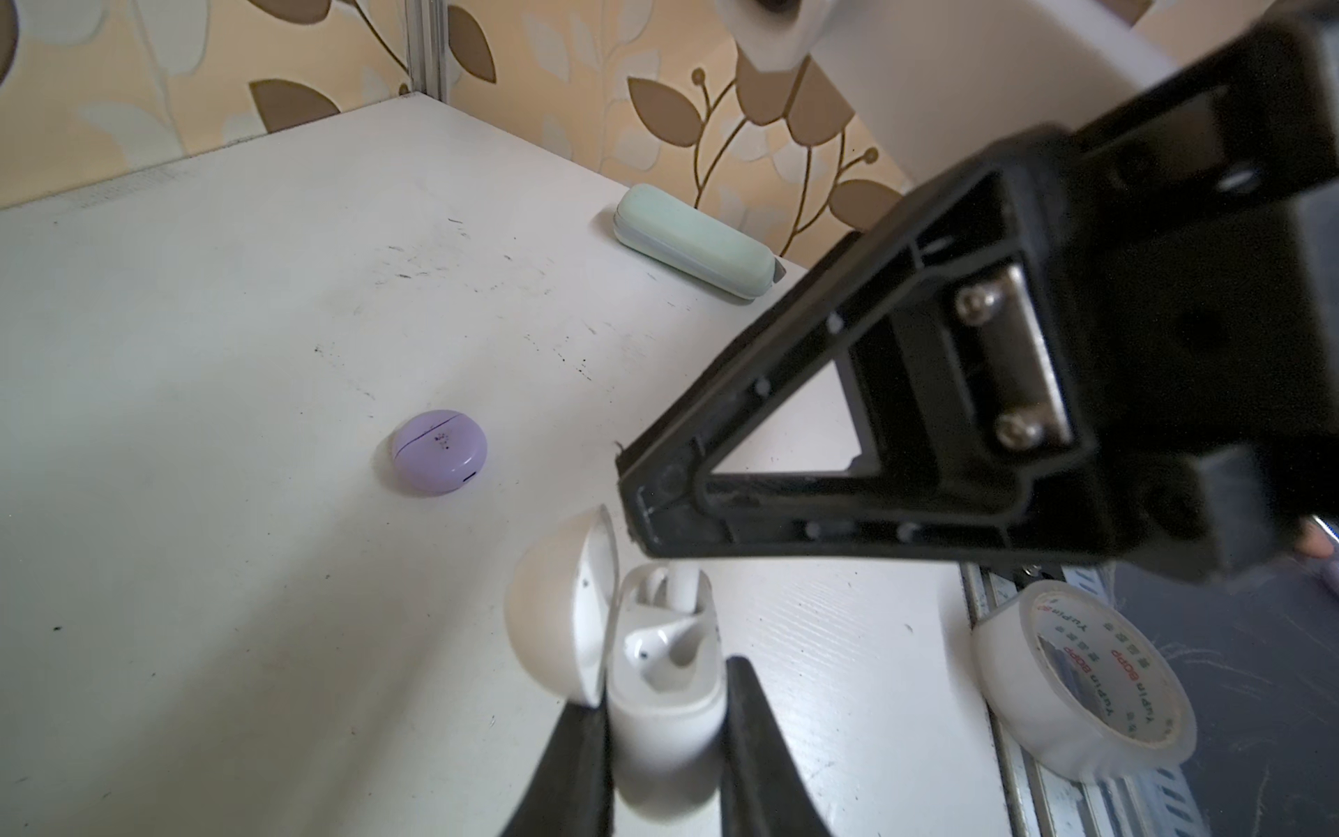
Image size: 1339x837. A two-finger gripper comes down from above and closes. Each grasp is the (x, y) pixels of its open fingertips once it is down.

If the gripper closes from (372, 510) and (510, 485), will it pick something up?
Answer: No

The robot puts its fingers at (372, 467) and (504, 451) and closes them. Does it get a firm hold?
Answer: Yes

